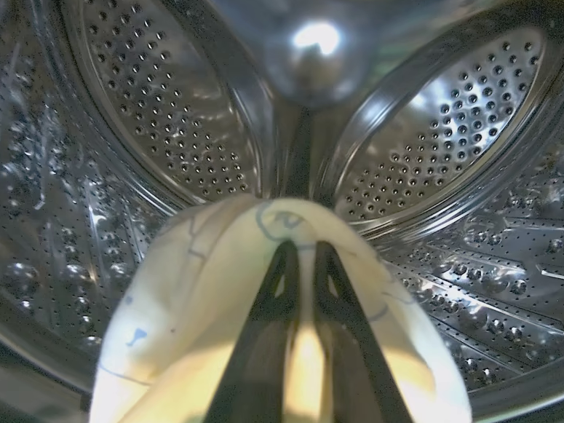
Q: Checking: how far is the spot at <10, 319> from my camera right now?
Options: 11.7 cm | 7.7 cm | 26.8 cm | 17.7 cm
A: 17.7 cm
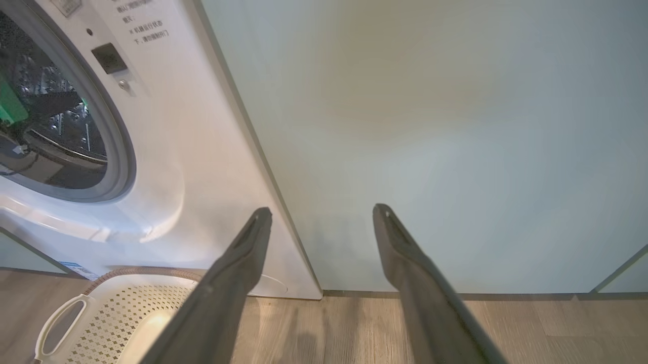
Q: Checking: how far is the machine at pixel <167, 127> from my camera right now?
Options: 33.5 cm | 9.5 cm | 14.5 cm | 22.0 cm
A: 22.0 cm
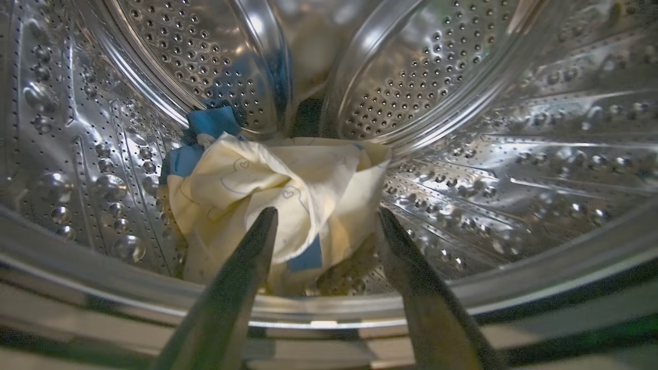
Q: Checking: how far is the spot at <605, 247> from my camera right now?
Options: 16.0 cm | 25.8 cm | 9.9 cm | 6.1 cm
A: 9.9 cm
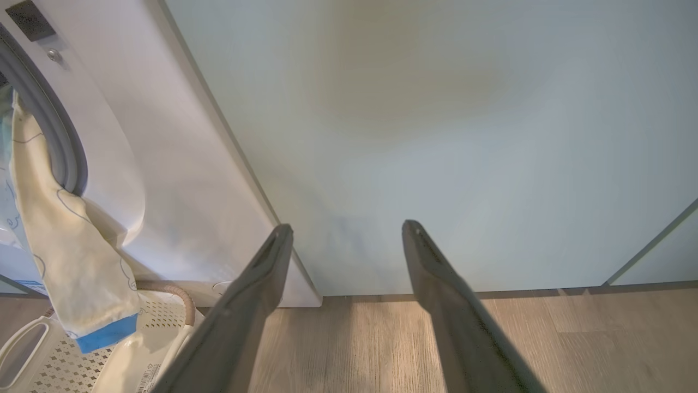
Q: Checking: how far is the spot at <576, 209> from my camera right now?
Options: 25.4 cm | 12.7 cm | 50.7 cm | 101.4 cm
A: 25.4 cm
